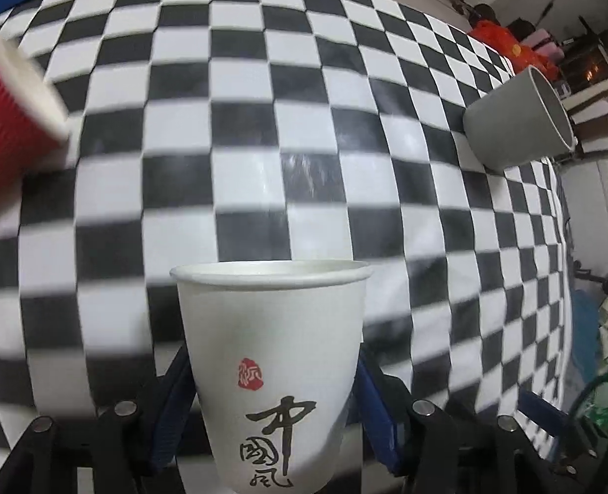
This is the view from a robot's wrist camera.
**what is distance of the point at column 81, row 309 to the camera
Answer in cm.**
14.9 centimetres

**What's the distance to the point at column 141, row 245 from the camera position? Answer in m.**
0.168 metres

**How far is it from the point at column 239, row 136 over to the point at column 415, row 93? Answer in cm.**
19.6 centimetres

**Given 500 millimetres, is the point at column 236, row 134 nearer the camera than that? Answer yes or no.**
yes

